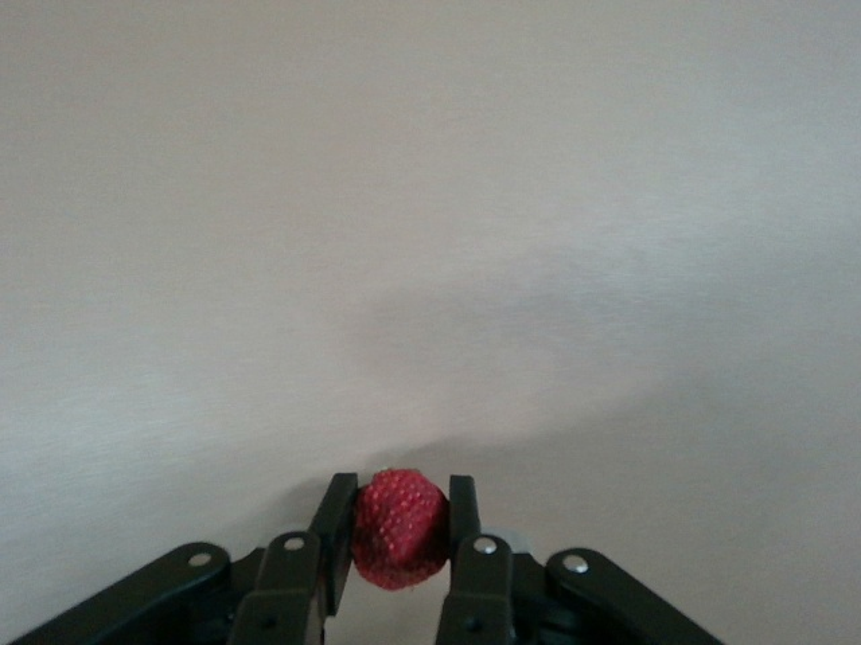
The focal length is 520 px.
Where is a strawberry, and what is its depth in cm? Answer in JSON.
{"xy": [398, 544], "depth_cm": 13.7}
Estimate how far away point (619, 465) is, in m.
0.19
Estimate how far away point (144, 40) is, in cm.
18.6
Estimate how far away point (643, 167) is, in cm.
20.4
